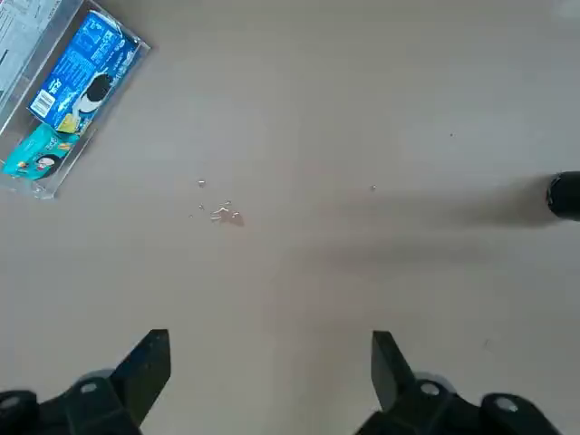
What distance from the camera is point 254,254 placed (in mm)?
633

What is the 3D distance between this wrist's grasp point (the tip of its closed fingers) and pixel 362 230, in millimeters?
494

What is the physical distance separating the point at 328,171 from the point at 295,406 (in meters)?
0.455

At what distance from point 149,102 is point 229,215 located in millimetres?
232

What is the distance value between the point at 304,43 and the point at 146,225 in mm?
412

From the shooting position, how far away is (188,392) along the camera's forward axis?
67.3 centimetres

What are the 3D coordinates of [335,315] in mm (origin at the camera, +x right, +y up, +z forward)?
(82, -173, 653)

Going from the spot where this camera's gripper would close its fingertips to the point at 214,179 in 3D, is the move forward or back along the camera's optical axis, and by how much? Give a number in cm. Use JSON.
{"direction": "forward", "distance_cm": 45.5}

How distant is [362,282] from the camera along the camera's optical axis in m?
0.644

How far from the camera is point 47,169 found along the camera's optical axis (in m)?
0.578

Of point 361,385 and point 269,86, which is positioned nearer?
point 269,86

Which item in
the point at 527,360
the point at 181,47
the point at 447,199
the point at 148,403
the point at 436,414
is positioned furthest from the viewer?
the point at 527,360

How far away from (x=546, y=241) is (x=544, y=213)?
0.173 ft

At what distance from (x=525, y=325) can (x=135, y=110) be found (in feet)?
2.657

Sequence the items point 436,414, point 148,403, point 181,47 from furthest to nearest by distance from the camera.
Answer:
point 181,47, point 148,403, point 436,414

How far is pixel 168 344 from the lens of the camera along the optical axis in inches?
5.47

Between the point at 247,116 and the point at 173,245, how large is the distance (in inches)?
10.29

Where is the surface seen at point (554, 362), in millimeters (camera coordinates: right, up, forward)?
(508, -272, 675)

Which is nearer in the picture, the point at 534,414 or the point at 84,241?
the point at 534,414

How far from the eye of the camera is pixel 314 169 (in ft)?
2.007

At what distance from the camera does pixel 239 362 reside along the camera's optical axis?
0.665 metres

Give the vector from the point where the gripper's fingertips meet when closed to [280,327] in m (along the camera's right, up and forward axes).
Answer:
(-0.012, -0.145, 0.499)

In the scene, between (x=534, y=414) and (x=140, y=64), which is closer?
(x=534, y=414)

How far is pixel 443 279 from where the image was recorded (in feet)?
2.120

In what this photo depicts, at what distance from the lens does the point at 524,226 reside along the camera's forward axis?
0.634m

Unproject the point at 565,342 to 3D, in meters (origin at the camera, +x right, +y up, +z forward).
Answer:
(0.526, -0.230, 0.669)

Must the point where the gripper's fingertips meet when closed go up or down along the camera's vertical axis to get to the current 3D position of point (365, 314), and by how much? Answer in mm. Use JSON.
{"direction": "down", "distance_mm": 120}
